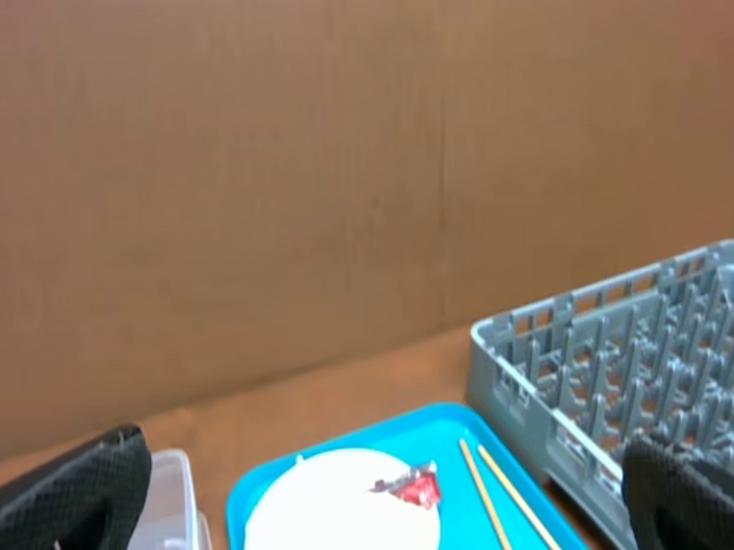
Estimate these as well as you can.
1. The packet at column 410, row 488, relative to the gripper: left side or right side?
right
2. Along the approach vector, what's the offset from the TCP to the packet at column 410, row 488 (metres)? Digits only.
0.281
